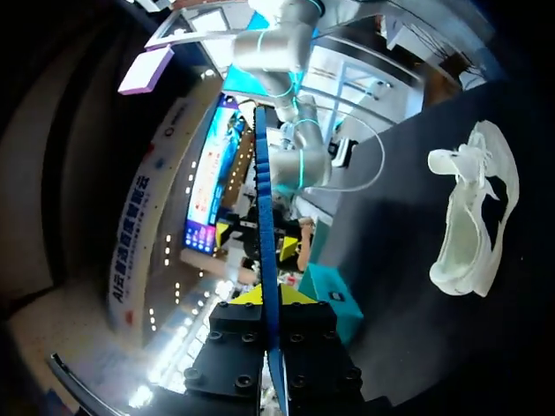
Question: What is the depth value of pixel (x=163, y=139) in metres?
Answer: 4.79

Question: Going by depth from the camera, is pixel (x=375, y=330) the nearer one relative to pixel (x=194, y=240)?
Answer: Yes.

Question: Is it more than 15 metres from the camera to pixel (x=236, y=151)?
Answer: No.

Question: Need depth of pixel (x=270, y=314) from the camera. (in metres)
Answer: 0.08

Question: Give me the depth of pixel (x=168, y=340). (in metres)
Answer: 4.44

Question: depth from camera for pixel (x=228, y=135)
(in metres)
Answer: 6.27

